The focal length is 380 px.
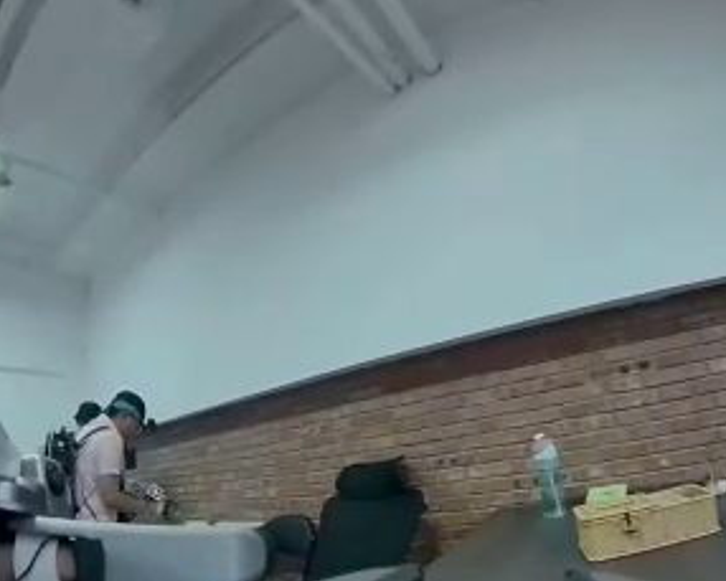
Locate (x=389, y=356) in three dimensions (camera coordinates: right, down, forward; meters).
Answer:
(0.102, 0.265, 1.569)

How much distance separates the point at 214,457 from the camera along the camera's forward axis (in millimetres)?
2345

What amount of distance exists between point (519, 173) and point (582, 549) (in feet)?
4.359

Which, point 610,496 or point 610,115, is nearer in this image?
point 610,496

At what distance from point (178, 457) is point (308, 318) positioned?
1.645 m

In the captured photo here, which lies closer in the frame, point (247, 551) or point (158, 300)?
point (247, 551)

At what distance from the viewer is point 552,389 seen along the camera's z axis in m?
1.242

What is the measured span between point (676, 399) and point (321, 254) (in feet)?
5.426

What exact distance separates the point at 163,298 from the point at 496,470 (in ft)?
8.442

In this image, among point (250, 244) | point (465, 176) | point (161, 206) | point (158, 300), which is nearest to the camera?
point (465, 176)

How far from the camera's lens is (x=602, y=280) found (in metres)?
1.122

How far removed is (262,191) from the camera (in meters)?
2.383

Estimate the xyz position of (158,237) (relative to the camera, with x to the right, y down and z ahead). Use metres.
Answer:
(-1.613, -0.456, 3.157)

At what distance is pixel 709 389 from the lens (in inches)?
35.26

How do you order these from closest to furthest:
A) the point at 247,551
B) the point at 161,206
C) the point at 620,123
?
the point at 247,551 < the point at 620,123 < the point at 161,206

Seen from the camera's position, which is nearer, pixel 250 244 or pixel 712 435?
pixel 712 435

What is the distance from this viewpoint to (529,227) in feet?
4.395

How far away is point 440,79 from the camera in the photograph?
182.4 cm

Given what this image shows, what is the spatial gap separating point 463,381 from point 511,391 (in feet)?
0.685

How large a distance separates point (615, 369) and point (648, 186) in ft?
2.219

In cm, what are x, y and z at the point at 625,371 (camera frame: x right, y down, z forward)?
(89.9, 25.2, 109.6)

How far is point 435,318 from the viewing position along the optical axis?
1471 mm

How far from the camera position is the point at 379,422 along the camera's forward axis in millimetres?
1658
